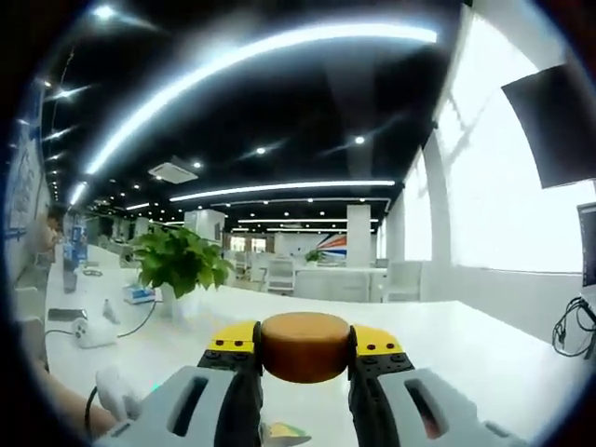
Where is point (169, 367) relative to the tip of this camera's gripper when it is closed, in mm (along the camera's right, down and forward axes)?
(-283, 219, 115)

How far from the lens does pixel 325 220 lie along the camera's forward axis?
509.2 cm

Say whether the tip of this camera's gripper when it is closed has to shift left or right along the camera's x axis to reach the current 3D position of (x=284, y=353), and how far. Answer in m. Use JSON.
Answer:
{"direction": "left", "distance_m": 0.021}

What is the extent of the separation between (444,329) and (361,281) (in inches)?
24.87

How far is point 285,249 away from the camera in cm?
488.5

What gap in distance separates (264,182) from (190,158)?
69.31 inches

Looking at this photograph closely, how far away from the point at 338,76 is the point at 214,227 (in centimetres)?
443.1

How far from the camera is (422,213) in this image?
9.198 ft

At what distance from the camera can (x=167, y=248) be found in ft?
1.548

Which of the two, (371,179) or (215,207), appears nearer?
(371,179)

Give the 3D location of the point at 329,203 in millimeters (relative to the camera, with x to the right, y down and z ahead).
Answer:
(628, -690, 5269)

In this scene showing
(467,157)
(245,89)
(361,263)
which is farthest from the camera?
(361,263)

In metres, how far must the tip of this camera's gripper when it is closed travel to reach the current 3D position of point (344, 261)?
4.783

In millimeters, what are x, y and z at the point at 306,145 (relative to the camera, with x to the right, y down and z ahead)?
(15, -1370, 3038)

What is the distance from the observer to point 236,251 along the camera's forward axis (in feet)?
15.607

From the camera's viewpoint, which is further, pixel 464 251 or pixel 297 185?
pixel 297 185

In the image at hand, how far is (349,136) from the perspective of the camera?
2.775 metres

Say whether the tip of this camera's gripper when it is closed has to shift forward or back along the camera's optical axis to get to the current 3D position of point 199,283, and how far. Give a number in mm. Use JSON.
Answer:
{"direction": "forward", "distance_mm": 365}

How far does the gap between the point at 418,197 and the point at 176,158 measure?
4523mm

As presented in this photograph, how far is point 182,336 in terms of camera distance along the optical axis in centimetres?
39.8

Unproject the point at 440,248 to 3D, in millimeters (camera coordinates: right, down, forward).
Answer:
(1636, 234, 1993)

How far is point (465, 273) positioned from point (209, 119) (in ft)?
11.708

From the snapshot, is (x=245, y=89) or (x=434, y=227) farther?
(x=434, y=227)

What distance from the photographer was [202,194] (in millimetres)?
4390

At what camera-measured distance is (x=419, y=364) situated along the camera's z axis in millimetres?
310

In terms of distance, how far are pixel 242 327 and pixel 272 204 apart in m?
5.141

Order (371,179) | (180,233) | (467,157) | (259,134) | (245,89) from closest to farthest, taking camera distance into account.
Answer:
(180,233), (467,157), (245,89), (259,134), (371,179)
